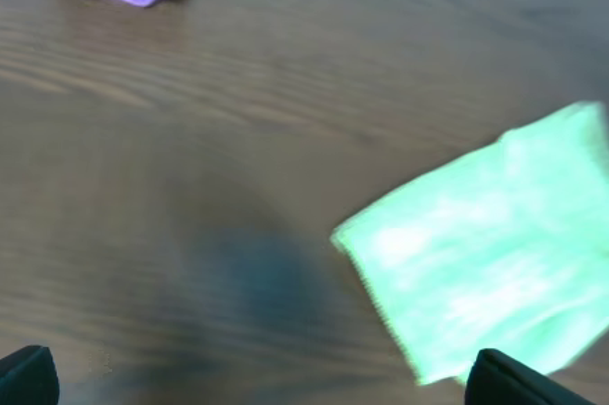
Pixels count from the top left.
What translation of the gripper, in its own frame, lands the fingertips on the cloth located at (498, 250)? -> Right: 17.1 centimetres, down: 9.2 centimetres, forward: 20.2 centimetres.
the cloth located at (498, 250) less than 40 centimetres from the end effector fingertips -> Yep.
